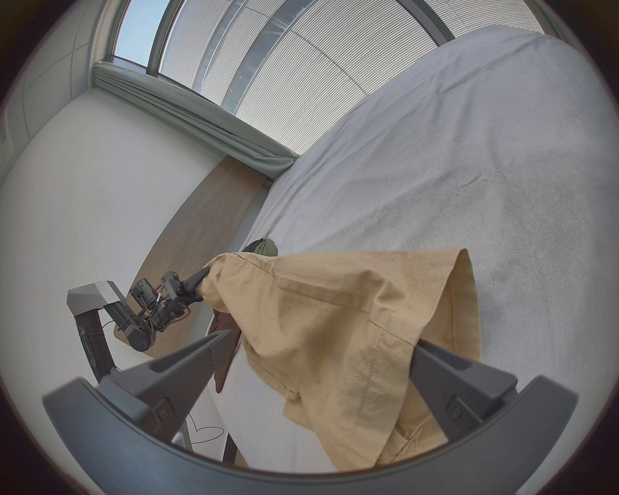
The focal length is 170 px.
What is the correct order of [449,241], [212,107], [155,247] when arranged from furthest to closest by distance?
[212,107] → [155,247] → [449,241]

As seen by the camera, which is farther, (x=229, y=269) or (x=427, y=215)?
(x=229, y=269)

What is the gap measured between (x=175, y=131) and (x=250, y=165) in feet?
2.63

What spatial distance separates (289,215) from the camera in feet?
1.89

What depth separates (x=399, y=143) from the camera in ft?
0.92

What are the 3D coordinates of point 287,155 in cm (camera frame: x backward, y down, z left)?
(-117.9, -70.7, 16.6)

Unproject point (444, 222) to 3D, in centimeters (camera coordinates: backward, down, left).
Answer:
(-15.0, -2.7, -14.5)

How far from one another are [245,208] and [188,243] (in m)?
0.47

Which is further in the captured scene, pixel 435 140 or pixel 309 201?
pixel 309 201

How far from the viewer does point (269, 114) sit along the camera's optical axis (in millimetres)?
986

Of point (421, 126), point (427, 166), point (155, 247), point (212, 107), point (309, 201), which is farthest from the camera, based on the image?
point (212, 107)

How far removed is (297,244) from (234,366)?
1.216 feet

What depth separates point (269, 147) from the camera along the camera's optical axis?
3.685ft

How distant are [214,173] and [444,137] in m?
1.36

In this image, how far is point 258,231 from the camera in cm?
84.2

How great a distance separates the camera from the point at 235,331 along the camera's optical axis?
0.41m

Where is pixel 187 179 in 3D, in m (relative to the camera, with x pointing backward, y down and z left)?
(-1.003, -0.495, 0.888)

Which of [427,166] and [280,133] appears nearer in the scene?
[427,166]

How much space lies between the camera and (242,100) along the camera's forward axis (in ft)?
3.00

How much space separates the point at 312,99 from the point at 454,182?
1.16 meters

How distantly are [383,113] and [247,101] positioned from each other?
3.438 ft

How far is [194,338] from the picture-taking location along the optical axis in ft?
2.33

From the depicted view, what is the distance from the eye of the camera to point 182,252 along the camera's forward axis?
0.83m
